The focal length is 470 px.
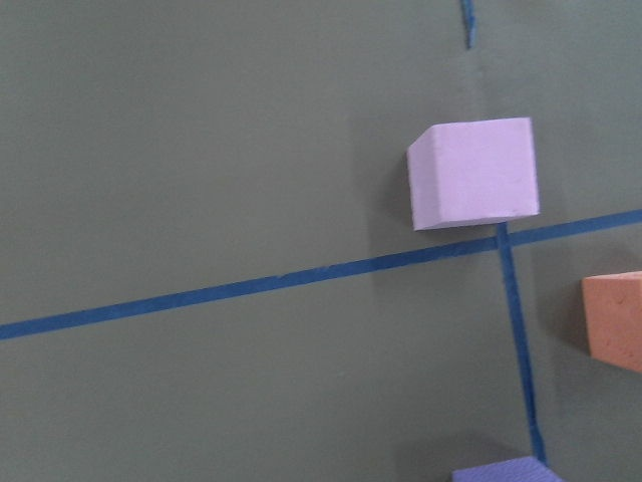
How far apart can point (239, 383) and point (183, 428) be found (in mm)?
49

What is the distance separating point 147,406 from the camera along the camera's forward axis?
1.050ft

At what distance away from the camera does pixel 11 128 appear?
0.322 metres

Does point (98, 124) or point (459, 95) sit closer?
point (98, 124)

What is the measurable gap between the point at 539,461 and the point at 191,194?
31.7 cm

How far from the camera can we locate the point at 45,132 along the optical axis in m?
0.324

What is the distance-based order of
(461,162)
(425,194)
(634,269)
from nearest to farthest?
(461,162) < (425,194) < (634,269)

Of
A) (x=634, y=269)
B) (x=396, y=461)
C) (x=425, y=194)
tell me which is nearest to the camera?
(x=425, y=194)

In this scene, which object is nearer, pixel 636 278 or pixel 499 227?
pixel 636 278

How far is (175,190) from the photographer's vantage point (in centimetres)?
32.9

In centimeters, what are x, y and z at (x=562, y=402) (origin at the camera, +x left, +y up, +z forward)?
(-17.8, -11.7, 34.3)

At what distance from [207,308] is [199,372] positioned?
1.73 inches

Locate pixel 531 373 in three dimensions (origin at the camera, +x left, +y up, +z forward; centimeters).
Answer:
(-15.5, -9.6, 34.2)

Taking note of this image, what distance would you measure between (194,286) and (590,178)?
306mm

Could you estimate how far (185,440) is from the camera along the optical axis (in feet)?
1.053

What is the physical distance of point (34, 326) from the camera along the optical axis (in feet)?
1.039

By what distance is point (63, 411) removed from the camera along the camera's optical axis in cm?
31.6

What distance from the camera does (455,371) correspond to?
1.108 ft

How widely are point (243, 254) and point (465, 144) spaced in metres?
0.166

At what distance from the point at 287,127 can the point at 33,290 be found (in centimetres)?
20.9

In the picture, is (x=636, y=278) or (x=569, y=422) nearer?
(x=636, y=278)

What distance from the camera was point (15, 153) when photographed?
321mm

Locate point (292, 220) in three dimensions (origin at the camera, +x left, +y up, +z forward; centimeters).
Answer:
(2.1, 1.6, 33.4)
